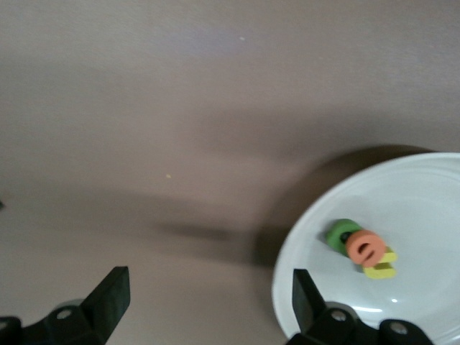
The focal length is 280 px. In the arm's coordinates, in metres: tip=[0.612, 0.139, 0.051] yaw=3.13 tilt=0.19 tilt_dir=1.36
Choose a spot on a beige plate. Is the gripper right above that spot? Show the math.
Beige plate: at (424, 187)
Spot straight below the gripper: (219, 230)
Gap right in the image ≈ 0.146 m
Gap up in the image ≈ 0.037 m
Image right, in the arm's axes = (cos(yaw), sin(yaw)) = (cos(3.13), sin(3.13)) = (-1.000, 0.012)
Image up, in the arm's axes = (-sin(yaw), cos(yaw)) = (-0.012, -1.000)
Move = gap right · image right + gap up · image up = 0.146 · (-1.000, 0.012) + 0.037 · (-0.012, -1.000) = (-0.146, -0.035) m
New position = tip + move = (0.612, 0.139) + (-0.146, -0.035) = (0.466, 0.104) m
Distance to move = √((-0.146)² + (-0.035)²) = 0.150 m
Lined up (within 0.02 m)? 0.150 ≥ 0.02, so no
